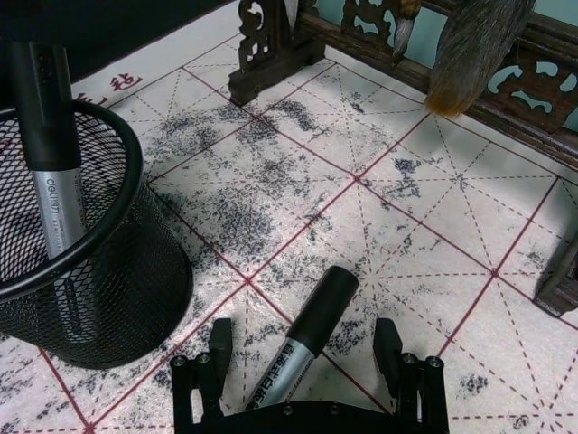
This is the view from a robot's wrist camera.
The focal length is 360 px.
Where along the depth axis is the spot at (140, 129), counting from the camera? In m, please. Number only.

0.269

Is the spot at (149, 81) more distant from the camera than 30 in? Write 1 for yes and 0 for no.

0

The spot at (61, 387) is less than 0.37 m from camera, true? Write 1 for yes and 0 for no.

1

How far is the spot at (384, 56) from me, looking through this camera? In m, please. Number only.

0.217

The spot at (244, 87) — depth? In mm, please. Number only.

274

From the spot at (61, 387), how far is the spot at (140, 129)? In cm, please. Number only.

17.9

